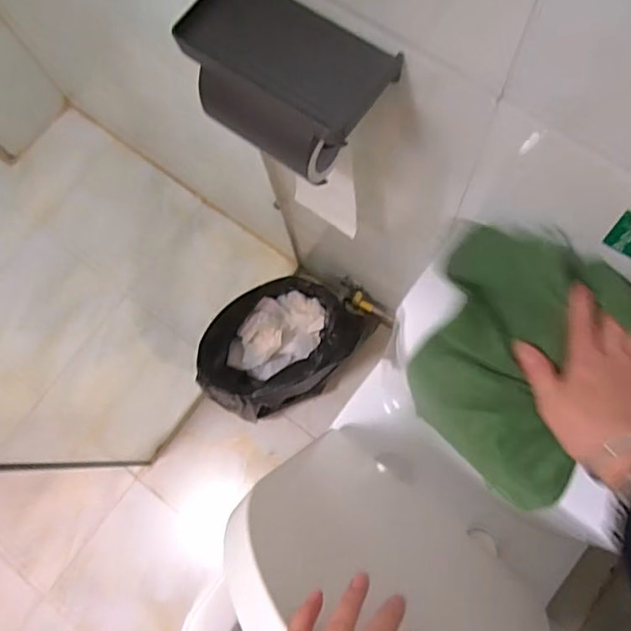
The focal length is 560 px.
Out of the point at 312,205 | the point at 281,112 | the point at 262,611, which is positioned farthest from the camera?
the point at 312,205

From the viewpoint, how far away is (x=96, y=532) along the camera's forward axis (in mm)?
1012

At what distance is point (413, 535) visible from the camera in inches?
27.30

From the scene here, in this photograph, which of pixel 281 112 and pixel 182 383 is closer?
pixel 281 112

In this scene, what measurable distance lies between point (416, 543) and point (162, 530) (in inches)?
20.83

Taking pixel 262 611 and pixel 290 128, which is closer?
pixel 262 611

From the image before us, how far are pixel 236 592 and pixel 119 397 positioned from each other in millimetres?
732

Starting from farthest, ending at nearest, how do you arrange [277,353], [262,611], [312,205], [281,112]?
[277,353], [312,205], [281,112], [262,611]

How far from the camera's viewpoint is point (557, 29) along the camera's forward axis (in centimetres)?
49.0

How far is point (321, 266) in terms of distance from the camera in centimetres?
108.9

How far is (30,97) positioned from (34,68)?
0.05 m

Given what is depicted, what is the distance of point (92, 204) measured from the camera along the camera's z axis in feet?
3.74

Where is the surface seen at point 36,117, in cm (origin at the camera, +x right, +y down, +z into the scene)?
(-54.1, -38.3, 110.6)

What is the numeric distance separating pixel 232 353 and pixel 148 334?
18.2 cm

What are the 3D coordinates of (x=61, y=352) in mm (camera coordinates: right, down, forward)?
(-480, 69, 1080)

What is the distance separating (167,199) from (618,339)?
88.5 cm

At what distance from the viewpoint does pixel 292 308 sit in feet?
3.12

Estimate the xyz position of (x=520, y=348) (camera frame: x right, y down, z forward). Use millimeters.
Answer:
(166, 26, 453)

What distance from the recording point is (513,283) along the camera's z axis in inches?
18.26

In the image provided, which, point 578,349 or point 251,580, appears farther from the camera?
point 578,349

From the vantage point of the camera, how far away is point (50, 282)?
43.44 inches

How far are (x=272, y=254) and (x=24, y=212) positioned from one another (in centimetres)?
51.3

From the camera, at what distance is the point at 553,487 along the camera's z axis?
435mm
